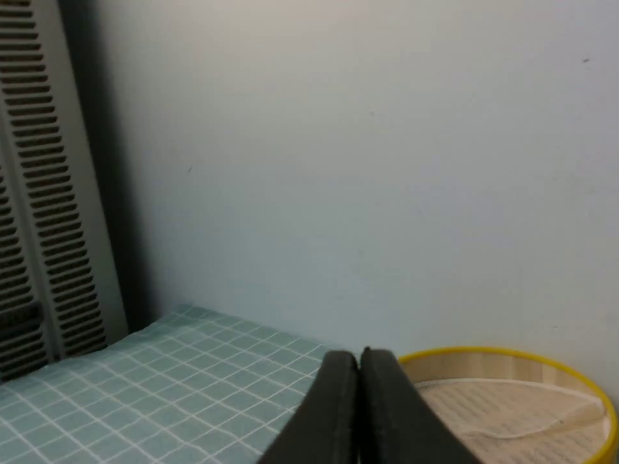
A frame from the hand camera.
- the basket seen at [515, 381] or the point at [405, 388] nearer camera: The point at [405, 388].
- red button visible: No.
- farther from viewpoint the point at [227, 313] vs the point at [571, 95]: The point at [227, 313].
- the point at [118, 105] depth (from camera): 112.0 cm.
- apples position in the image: Apples not found.
